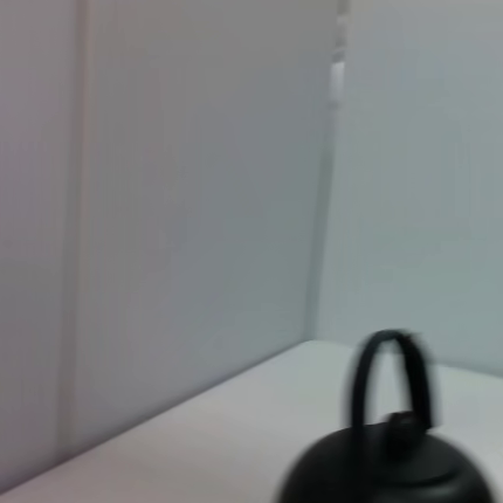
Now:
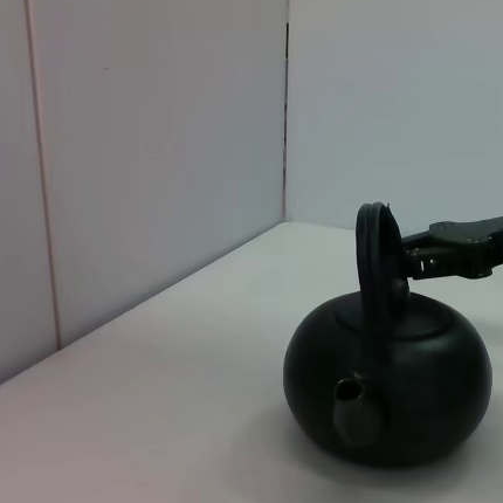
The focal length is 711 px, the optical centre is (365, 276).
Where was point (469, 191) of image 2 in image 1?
[495, 322]
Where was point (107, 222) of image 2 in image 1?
[126, 335]
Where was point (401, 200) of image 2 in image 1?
[426, 326]
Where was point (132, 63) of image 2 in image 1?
[169, 184]
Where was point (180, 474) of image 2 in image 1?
out of view
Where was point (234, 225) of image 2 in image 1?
[256, 341]
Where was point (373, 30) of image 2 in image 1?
[406, 163]
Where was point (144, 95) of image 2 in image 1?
[177, 213]
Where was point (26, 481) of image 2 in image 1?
out of view
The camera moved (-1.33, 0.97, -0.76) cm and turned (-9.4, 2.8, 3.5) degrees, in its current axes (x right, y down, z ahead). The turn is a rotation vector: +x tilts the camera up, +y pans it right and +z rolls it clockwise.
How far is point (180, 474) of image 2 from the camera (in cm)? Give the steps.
Match in image 1: out of view, so can't triangulate
Estimated depth ≈ 42.6 cm
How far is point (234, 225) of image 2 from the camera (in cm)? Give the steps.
Match in image 1: (256, 341)
Lens distortion: small
Corrected for the turn = (256, 341) rotated by (9.4, -2.8, -3.5) degrees = (221, 232)
Parallax in x = 221 - 234 = -13 px
Pixels from centre = 221 - 365 = -144 px
Depth = (focal length * move right - pixels from centre * move ahead) / parallax = (711 * (-1.33) - (-144) * (-0.76)) / (-13) = (-945.63 - 109.44) / (-13) = -1055.07 / (-13) = 81.2 cm
